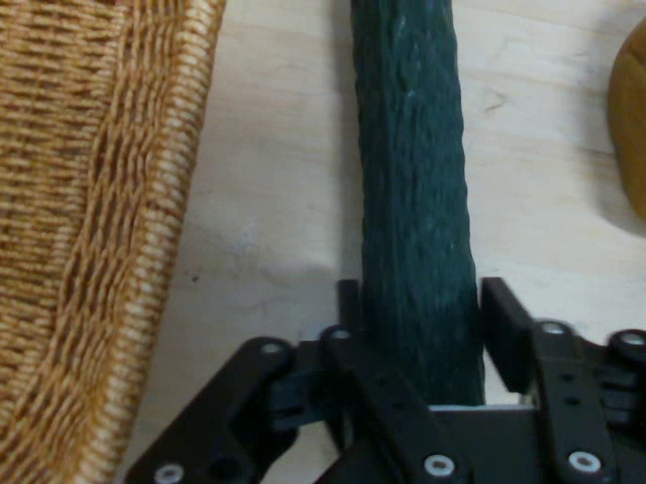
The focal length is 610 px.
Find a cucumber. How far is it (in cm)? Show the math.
Position in the image: (408, 151)
Opposite edges: (363, 205), (467, 200)
Span in the image = sqrt((467 - 363)^2 + (205 - 200)^2) = 104 px
Real span: about 3.3 cm
Depth = focal length * real span / span in the image = 610 * 3.3 / 104 = 19.4 cm
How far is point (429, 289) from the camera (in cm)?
18.3
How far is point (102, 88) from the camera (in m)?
0.219
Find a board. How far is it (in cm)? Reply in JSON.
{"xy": [272, 202], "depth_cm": 22.6}
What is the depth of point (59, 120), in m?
0.217
